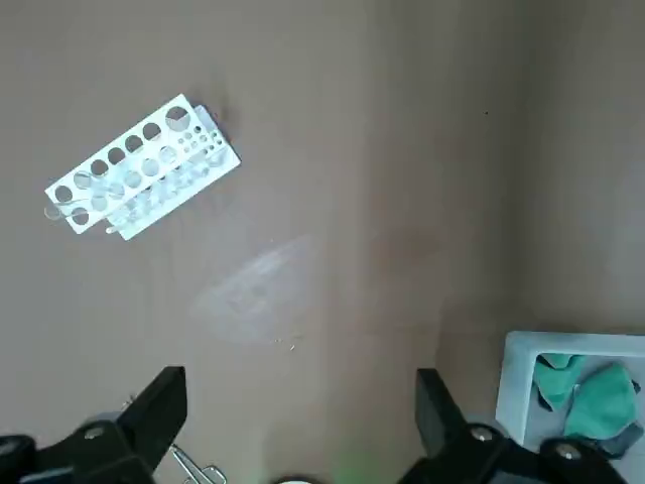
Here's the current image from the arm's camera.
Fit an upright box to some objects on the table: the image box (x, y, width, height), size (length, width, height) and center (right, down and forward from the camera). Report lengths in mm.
1. white test tube rack: [45, 95, 195, 145]; [225, 105, 98]; [-243, -94, 547] mm

